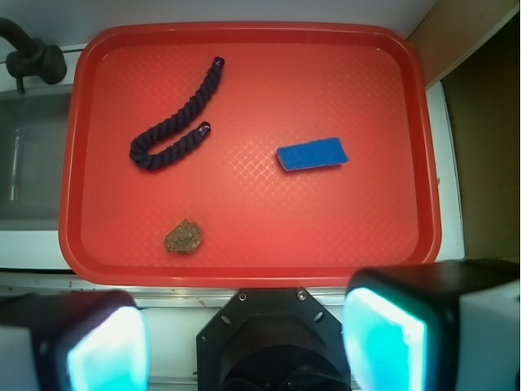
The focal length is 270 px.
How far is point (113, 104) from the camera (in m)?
0.305
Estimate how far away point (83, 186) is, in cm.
29.3
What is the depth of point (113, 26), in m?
0.306
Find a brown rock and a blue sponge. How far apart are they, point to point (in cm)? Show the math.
Brown rock: at (184, 237), depth ≈ 26.8 cm
Blue sponge: at (313, 155), depth ≈ 28.8 cm
Offset across the image ≈ 15.8 cm
Depth offset = 28.8 - 26.8 = 2.0 cm
Straight-line distance = √(offset across the image² + depth offset²) = √(15.8² + 2.0²) = 15.9 cm
